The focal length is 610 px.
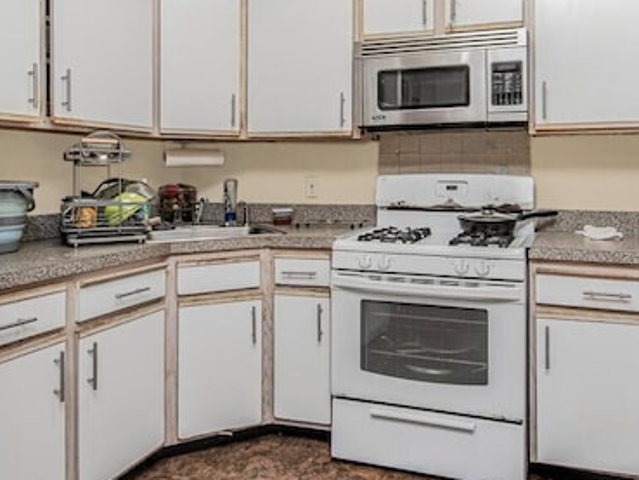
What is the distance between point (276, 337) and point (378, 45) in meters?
1.40

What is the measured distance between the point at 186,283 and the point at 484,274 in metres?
1.23

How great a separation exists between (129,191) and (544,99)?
1836 mm

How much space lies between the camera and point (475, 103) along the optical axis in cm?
257

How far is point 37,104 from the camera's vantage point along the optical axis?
2.32 m

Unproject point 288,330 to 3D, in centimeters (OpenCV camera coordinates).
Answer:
(-13, 39, 274)

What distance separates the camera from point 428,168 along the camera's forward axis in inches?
120

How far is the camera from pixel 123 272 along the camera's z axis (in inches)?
92.7

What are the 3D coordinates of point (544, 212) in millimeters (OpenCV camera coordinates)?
(1055, -131, 2762)

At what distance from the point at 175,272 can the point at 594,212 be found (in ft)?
6.30

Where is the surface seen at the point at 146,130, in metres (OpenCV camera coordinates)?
(-0.81, -0.52, 2.92)

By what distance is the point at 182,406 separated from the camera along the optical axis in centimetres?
267

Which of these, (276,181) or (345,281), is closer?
(345,281)

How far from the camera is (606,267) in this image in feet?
7.18

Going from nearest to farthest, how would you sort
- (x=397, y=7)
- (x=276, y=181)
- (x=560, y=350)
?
(x=560, y=350)
(x=397, y=7)
(x=276, y=181)

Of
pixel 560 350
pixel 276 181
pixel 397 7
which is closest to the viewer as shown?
pixel 560 350

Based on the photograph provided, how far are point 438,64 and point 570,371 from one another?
1377 mm

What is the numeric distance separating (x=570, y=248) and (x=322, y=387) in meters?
1.20

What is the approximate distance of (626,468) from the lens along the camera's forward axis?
2230 mm

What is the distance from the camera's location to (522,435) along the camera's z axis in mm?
2278

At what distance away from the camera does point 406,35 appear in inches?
106

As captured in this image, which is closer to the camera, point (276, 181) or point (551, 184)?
point (551, 184)

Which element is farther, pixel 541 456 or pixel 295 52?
pixel 295 52
